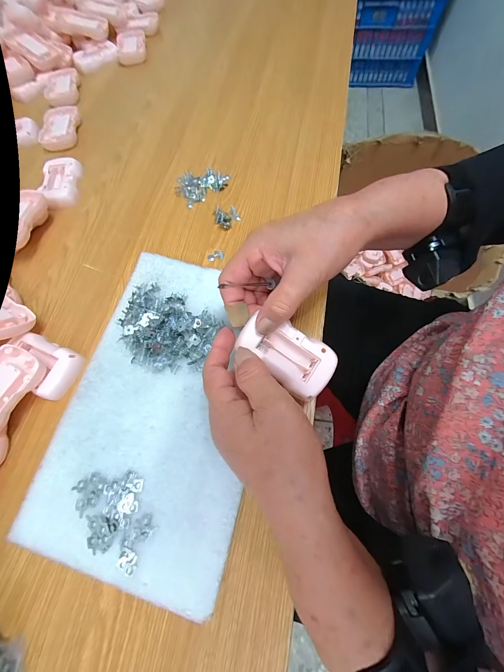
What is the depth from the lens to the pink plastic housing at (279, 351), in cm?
23.5
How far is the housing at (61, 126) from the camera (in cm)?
43.4
